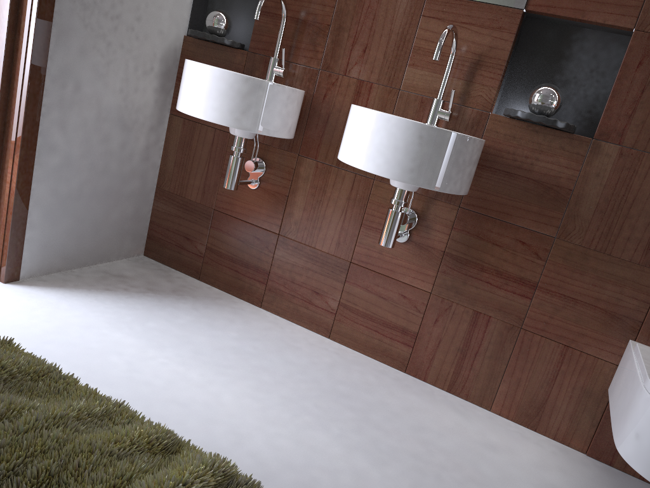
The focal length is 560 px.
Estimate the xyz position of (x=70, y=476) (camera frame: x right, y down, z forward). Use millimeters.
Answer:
(-217, 198, 479)

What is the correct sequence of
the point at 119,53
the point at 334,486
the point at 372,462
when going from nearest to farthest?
the point at 334,486 < the point at 372,462 < the point at 119,53

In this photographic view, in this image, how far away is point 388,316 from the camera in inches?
80.5

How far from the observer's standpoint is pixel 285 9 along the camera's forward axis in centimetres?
199

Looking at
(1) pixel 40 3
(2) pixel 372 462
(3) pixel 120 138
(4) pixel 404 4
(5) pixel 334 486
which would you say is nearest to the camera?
(5) pixel 334 486

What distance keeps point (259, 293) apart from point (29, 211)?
878 mm

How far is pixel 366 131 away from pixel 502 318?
79 cm

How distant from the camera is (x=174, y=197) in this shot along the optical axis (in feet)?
7.84

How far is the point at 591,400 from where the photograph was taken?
1.79 meters

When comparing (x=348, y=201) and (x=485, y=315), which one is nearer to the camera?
(x=485, y=315)

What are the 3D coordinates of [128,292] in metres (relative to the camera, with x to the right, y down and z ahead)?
(-0.73, 0.18, 2.10)

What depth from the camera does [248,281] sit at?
7.49 feet

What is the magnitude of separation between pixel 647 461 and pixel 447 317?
2.55 ft

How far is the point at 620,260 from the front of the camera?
1.70 m

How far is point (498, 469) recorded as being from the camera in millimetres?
1603

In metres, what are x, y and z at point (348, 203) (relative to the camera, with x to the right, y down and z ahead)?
(0.09, -0.15, 2.05)

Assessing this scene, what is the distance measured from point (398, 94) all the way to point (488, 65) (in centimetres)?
31

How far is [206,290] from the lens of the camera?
2.31 m

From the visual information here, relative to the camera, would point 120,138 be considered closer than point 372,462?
No

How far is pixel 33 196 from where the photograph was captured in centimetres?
190

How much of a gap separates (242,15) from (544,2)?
1.17 metres

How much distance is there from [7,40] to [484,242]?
63.9 inches
